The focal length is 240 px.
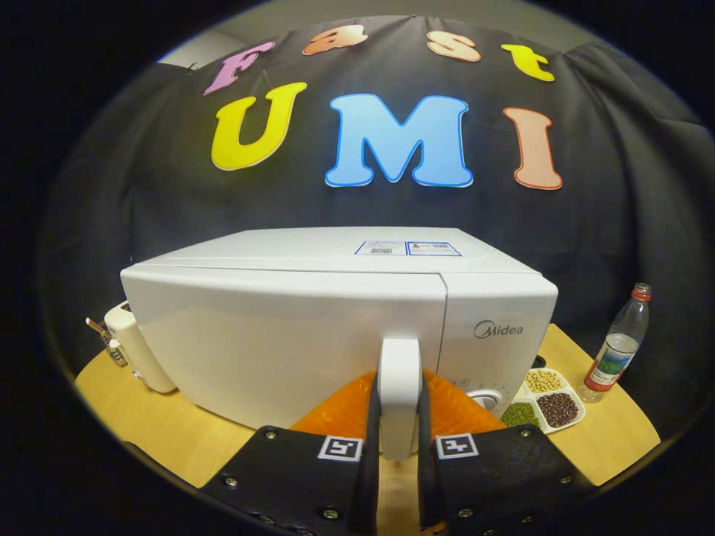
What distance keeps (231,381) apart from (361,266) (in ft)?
0.52

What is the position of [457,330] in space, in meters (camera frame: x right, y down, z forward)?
(0.051, 0.037, 0.114)

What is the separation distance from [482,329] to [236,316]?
0.468 feet

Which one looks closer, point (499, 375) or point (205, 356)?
point (499, 375)

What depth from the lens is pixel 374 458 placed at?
0.06 meters

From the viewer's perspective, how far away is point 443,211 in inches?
20.39

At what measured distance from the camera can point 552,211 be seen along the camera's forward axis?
1.472 ft

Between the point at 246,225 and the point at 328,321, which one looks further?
the point at 246,225

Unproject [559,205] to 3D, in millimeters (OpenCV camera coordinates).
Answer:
(497, -192, 440)

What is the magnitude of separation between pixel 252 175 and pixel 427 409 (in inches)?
26.22

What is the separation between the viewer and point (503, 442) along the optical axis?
5.0 centimetres

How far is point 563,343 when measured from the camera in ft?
1.08

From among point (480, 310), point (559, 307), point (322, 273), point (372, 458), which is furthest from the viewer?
point (559, 307)

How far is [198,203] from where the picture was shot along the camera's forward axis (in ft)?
1.94

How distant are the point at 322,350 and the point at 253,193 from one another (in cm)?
57.8

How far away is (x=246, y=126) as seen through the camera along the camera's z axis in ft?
1.73

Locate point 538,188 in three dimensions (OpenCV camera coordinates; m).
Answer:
(0.433, -0.235, 0.448)

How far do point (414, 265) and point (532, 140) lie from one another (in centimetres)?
61.5

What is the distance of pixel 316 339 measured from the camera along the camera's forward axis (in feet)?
0.43

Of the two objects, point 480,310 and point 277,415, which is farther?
point 277,415

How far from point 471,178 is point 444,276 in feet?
1.59

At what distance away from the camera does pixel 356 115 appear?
1.603 feet

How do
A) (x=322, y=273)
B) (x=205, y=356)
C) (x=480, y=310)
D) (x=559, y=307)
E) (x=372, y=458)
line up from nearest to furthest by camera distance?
(x=372, y=458), (x=480, y=310), (x=322, y=273), (x=205, y=356), (x=559, y=307)
